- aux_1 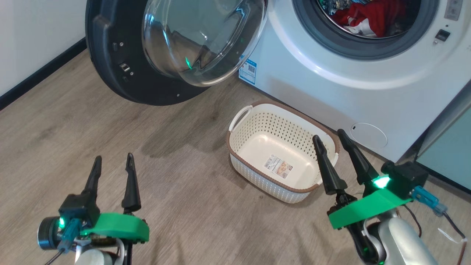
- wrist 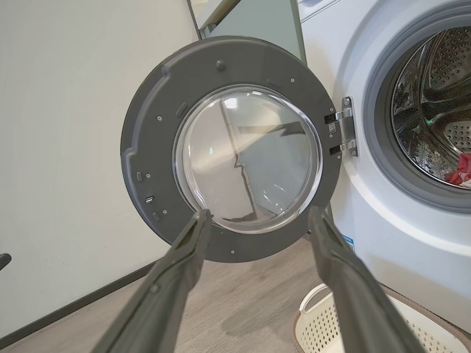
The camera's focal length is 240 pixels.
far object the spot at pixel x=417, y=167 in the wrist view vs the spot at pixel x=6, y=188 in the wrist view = spot at pixel x=6, y=188 in the wrist view
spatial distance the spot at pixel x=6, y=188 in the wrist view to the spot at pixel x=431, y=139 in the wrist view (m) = 1.434
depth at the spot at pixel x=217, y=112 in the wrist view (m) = 0.446
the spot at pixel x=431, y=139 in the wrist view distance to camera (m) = 0.632
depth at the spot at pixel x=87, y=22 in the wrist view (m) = 0.917
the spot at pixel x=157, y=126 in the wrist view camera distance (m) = 0.424
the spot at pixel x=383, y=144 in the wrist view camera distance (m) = 0.496
